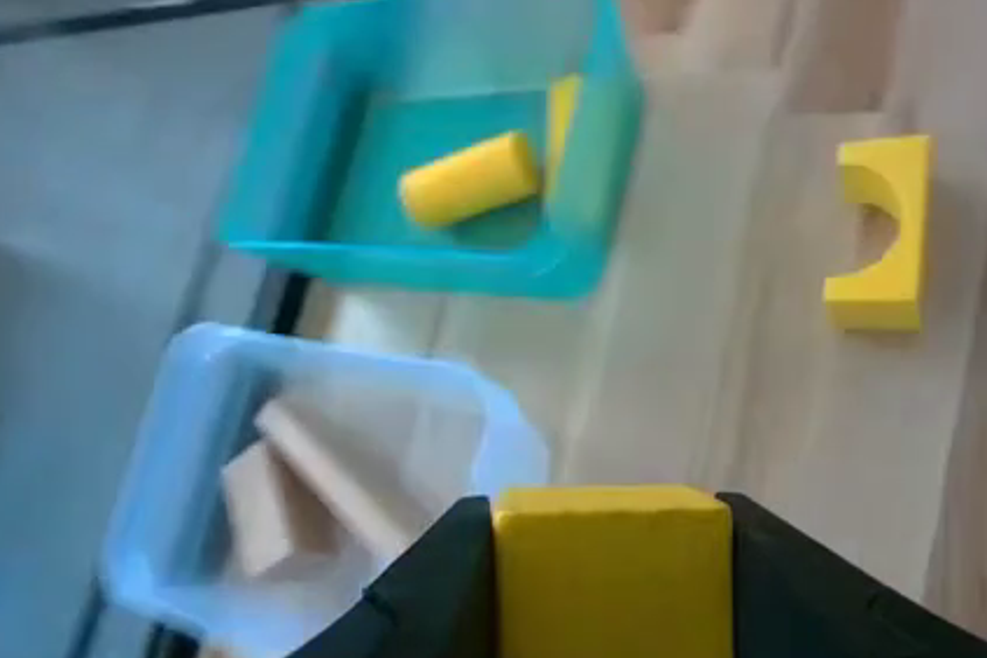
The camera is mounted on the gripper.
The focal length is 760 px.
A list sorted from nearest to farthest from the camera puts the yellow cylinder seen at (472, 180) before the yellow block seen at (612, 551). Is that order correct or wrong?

wrong

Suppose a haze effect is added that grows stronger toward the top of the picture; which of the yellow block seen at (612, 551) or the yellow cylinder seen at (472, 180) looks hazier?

the yellow cylinder

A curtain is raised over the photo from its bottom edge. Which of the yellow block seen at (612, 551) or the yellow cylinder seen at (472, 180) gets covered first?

the yellow block

